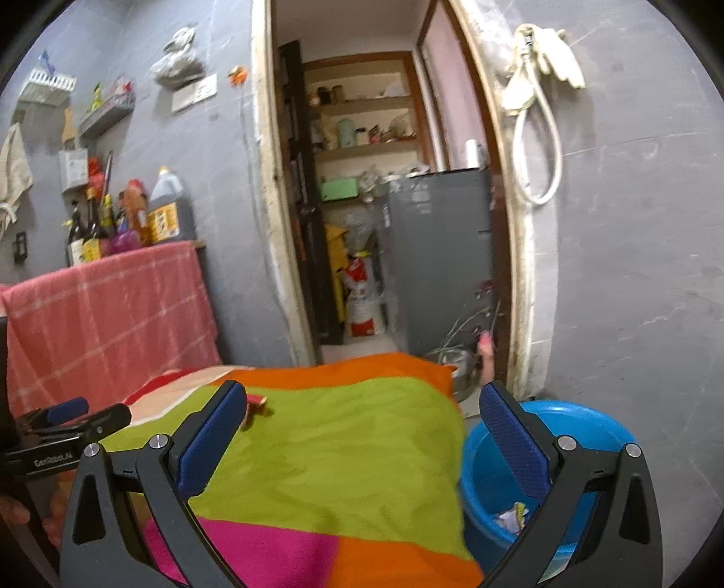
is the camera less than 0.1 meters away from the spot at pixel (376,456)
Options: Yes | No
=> No
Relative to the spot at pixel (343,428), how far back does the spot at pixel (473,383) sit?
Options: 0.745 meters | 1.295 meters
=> 0.745 meters
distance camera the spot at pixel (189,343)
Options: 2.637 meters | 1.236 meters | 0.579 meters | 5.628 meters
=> 0.579 meters
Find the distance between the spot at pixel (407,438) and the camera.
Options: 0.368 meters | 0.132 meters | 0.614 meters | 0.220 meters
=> 0.220 meters
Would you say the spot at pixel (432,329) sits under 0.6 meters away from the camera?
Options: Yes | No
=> No
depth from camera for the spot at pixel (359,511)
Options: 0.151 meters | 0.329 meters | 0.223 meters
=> 0.151 meters
